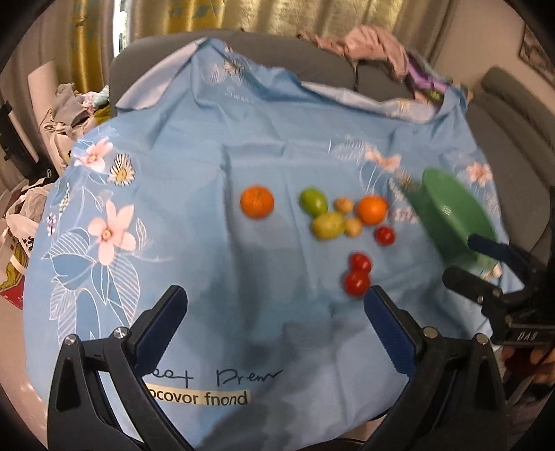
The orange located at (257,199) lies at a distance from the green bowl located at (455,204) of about 0.41 m.
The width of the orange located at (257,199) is 0.04 m.
